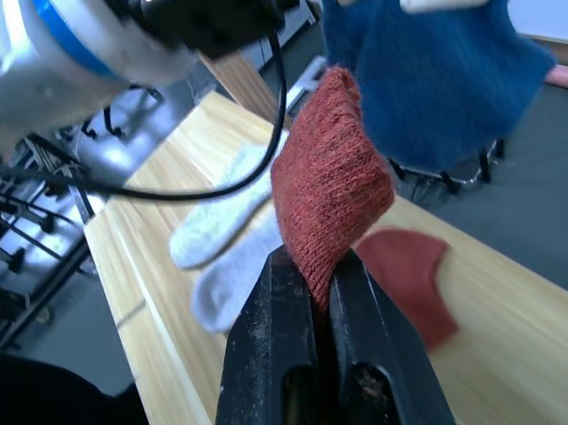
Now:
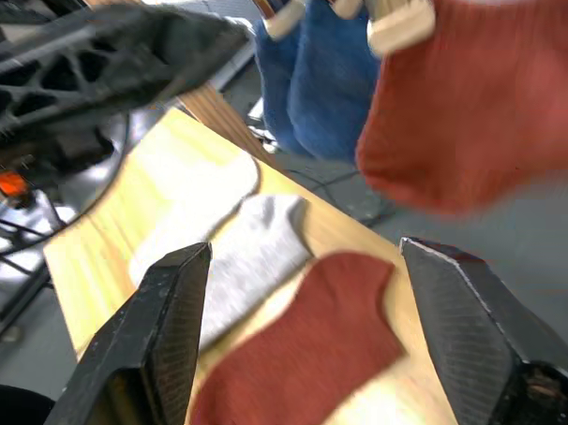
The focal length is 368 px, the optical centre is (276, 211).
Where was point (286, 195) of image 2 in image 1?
hidden
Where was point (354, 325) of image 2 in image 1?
[405, 301]
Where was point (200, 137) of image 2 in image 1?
[238, 118]
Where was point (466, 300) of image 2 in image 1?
on the gripper
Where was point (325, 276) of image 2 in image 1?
[372, 252]
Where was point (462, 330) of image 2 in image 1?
on the gripper
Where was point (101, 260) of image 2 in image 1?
[140, 238]
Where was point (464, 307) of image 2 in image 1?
on the gripper
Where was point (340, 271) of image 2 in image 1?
[389, 248]
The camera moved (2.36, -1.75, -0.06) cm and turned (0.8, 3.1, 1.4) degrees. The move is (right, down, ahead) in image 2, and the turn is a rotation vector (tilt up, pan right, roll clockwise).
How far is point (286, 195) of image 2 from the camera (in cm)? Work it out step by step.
In image 1: hidden, so can't triangulate
Estimated depth ≈ 36.3 cm
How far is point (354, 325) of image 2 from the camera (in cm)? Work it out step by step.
In image 1: (405, 301)
Lens distortion: small
With the camera's turn undone = (405, 301) rotated by (-0.8, -3.1, -1.4) degrees = (386, 302)
Disparity in x = 386 - 354 = 32 px
Pixels from centre = 386 - 276 = 110 px
Depth = (focal length * move right - pixels from centre * move ahead) / disparity = (368 * 2.36 - 110 * (-0.06)) / 32 = (868.48 - (-6.6)) / 32 = 875.08 / 32 = 27.3 cm
